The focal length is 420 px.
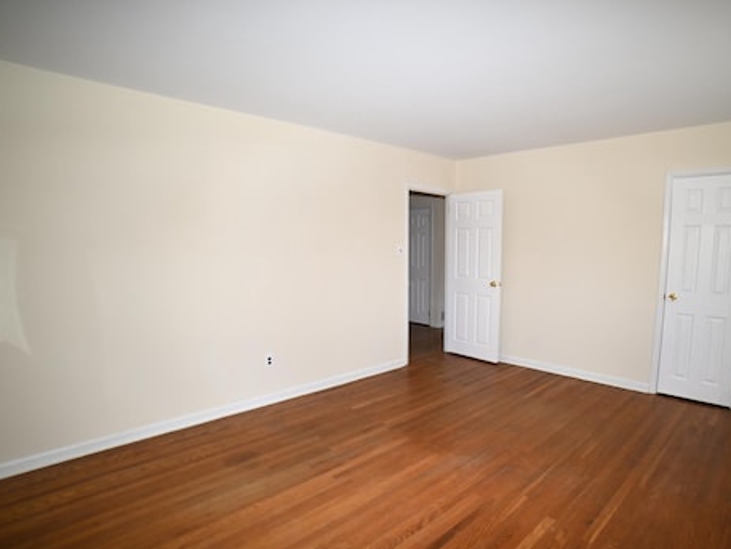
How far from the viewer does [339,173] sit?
4.35 m

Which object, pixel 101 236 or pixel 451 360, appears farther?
pixel 451 360

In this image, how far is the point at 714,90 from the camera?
264 cm

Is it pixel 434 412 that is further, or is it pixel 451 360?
pixel 451 360

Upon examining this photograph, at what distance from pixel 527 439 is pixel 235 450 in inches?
83.9

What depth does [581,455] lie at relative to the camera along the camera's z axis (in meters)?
2.71

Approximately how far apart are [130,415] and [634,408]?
13.5 ft

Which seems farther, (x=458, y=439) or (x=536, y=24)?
(x=458, y=439)

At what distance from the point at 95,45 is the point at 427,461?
10.2 ft

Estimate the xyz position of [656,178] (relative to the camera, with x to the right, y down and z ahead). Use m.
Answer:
(2.77, -0.90, 3.73)

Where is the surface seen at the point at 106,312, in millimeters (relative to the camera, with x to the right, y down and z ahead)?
(-1757, 282, 3166)

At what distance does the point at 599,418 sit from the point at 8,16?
14.7 feet

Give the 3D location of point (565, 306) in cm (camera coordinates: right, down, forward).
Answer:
(225, 36, 444)

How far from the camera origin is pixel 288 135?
396 centimetres

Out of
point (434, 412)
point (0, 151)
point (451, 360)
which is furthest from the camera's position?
point (451, 360)

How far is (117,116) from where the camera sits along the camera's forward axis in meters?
3.19

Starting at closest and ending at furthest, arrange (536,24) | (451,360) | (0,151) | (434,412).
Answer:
(536,24) < (0,151) < (434,412) < (451,360)

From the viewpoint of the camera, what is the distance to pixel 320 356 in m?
4.31

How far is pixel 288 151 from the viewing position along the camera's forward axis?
13.0ft

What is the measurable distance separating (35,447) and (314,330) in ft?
7.03

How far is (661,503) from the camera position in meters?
2.13

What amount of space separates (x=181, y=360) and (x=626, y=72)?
12.1 ft

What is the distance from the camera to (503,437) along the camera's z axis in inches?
120
